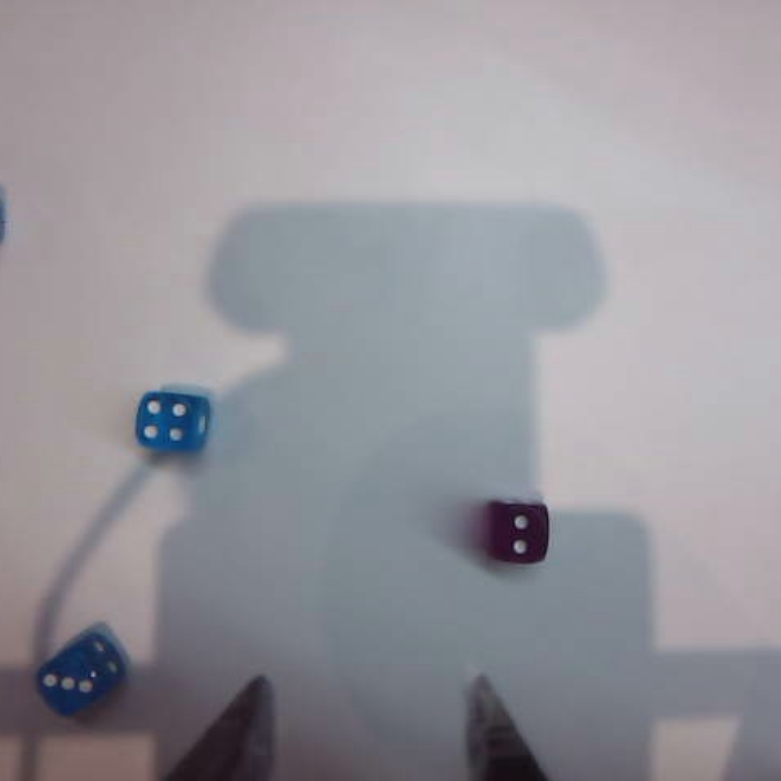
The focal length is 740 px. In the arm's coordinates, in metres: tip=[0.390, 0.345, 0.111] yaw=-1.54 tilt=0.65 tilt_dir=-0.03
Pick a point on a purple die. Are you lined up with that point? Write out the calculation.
Purple die: at (516, 531)
Spot straight below the gripper: (389, 591)
Error right in the picture ≈ 0.025 m
Error up in the picture ≈ 0.014 m
Picture right, in the arm's axes = (cos(yaw), sin(yaw)) = (cos(-1.54), sin(-1.54)) = (0.031, -1.000)
Picture up, in the arm's axes = (-sin(yaw), cos(yaw)) = (1.000, 0.031)
Move = error right × picture right + error up × picture up = 0.025 × (0.031, -1.000) + 0.014 × (1.000, 0.031) = (0.015, -0.025) m
Goal = tip + move = (0.390, 0.345) + (0.015, -0.025) = (0.405, 0.320) m
Length of the move = √(0.015² + (-0.025)²) = 0.029 m
Lined up (within 0.02 m)? 0.029 ≥ 0.02, so no
